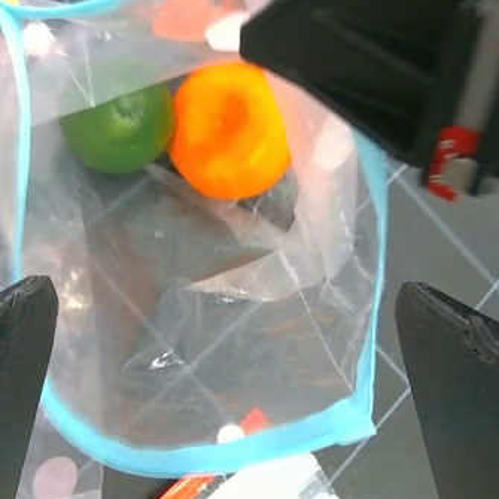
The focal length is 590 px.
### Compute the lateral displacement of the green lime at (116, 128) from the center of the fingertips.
6.4 centimetres to the left

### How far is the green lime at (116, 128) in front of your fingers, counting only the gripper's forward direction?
approx. 16.8 centimetres

